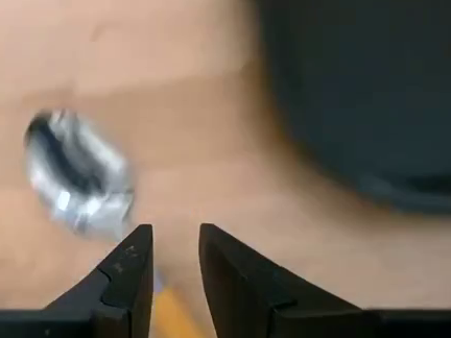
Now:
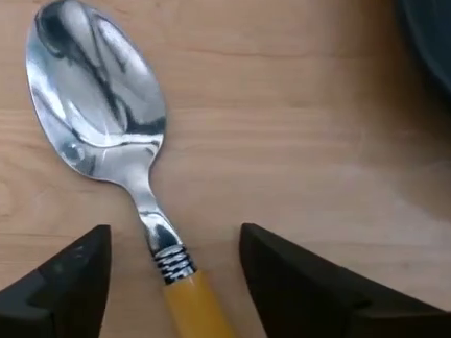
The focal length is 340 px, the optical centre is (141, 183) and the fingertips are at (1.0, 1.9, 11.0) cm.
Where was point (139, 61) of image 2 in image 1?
[105, 146]
